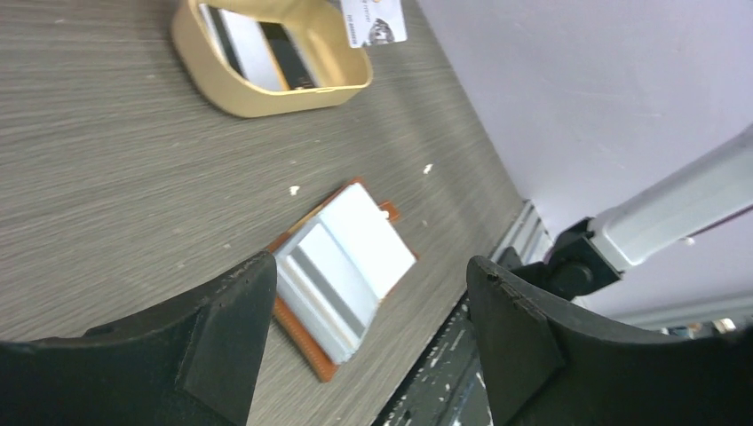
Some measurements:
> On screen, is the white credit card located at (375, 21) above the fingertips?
yes
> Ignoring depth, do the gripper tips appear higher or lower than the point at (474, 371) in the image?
higher
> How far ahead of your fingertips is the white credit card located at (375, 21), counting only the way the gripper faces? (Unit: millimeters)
267 mm
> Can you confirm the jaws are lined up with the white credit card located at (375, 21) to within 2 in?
yes
